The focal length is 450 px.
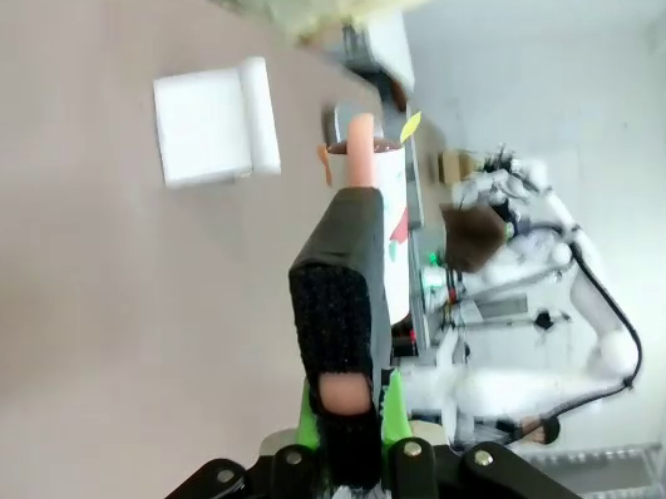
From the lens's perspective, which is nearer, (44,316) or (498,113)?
(44,316)

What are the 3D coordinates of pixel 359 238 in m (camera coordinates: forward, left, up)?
(0.115, -0.007, 0.003)

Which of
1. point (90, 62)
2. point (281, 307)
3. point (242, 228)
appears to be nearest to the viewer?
point (90, 62)

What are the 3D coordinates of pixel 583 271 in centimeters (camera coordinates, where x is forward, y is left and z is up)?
(97.4, -60.1, -4.4)

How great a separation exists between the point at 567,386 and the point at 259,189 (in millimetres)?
829

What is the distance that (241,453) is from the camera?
472mm

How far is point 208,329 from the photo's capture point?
0.455m

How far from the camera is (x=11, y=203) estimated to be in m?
0.260

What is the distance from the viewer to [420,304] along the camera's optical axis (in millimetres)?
2246

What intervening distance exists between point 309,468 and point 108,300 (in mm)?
297

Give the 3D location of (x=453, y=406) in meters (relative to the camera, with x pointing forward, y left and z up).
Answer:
(1.035, -0.295, -0.383)

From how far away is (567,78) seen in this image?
3.668 m

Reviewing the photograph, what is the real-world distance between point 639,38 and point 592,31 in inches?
18.54

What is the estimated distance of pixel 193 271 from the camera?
44.2 centimetres

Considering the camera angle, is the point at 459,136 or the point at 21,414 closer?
the point at 21,414

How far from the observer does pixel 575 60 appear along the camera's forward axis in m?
3.614

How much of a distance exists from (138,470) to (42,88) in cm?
32.2

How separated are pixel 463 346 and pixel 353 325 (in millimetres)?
3182

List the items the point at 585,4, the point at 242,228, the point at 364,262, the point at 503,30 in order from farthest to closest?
the point at 503,30, the point at 585,4, the point at 242,228, the point at 364,262

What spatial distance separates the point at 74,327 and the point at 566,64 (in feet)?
14.764

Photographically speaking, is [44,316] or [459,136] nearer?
[44,316]

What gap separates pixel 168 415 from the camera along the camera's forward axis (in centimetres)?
37.9

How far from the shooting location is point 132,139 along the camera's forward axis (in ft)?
1.235
